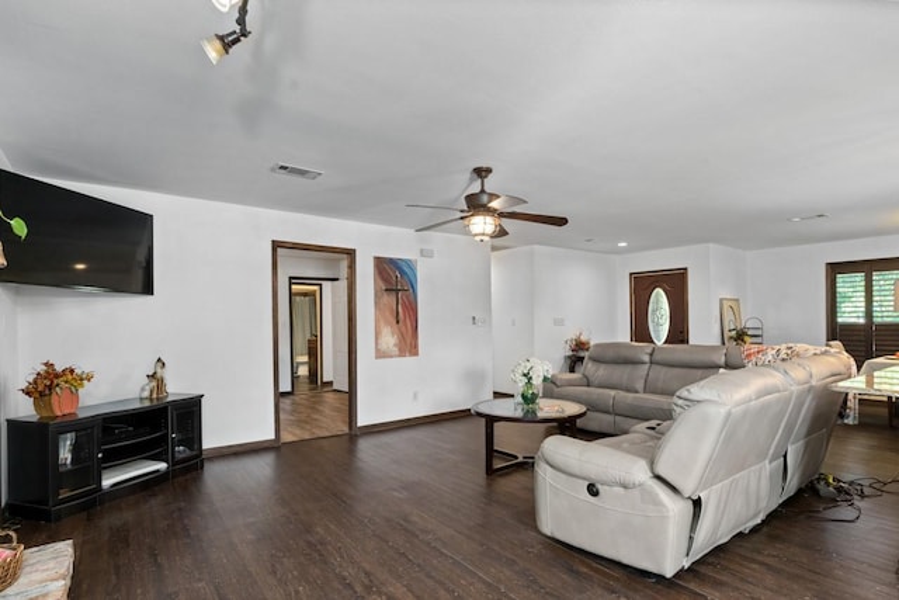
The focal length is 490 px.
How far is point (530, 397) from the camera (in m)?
4.332
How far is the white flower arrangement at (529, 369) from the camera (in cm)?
434.0
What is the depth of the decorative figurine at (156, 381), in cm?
431.6
